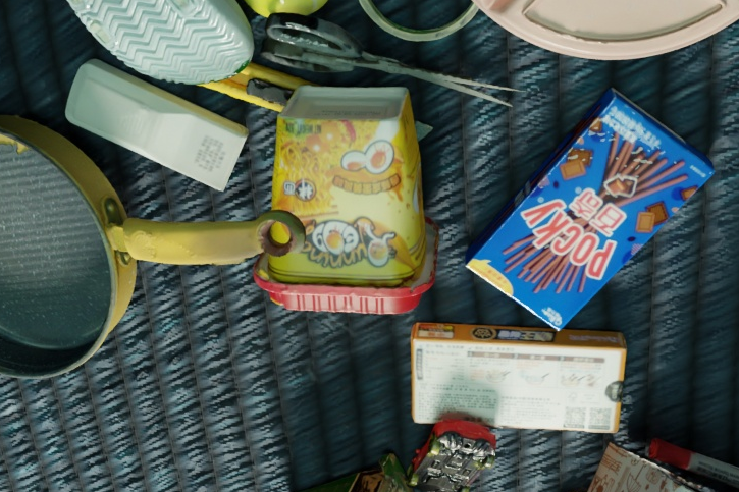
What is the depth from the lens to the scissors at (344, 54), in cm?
59.2
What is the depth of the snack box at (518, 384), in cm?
69.1
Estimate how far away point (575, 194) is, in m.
0.621
